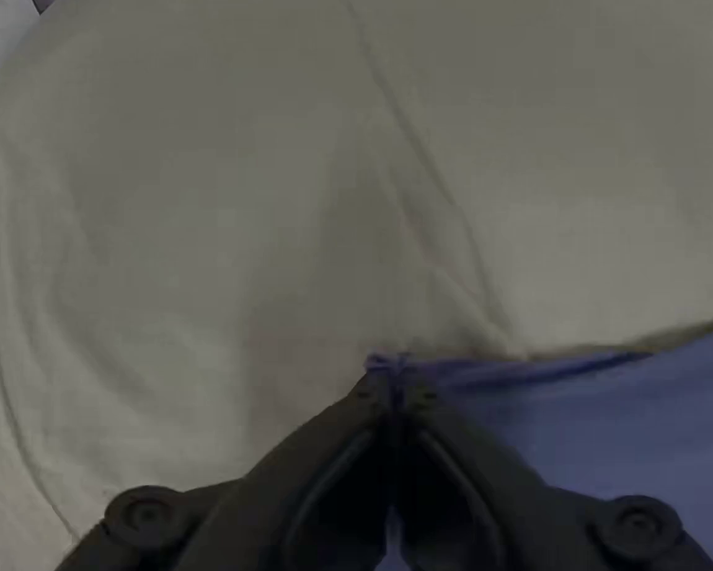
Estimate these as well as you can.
What's the distance from my viewpoint to pixel (243, 134) (mm)? Answer in a sentence.
Relative to the camera, pixel (243, 134) sits at a depth of 172 mm.

Check whether the distance from the camera to pixel (477, 126) is below 81 mm. (yes/no)
no

How far from pixel (584, 35) is pixel (508, 47) (mm)? Answer in a sentence.
As the crow flies, pixel (508, 47) to pixel (584, 35) is 84 mm.

camera to pixel (584, 35) distance pls
(Unit: mm) Answer in a sentence.
Pixel (584, 35) appears at a camera distance of 184 mm.

What's the range from the camera to pixel (508, 47) (mm)? Answer in a sentence.
Pixel (508, 47) lies at roughly 181 mm from the camera.

Report the depth value at pixel (152, 144). (Unit: mm) Answer in a sentence.
The distance from the camera to pixel (152, 144) is 181 mm.

Let me know the depth of pixel (281, 86). (Unit: mm) Answer in a sentence.
The distance between the lens and pixel (281, 86) is 183 mm.

How much distance lies between pixel (477, 126) and pixel (152, 144), point to point (mm)? Answer in a sentence.
Measured point to point, pixel (477, 126) and pixel (152, 144) are 188 mm apart.

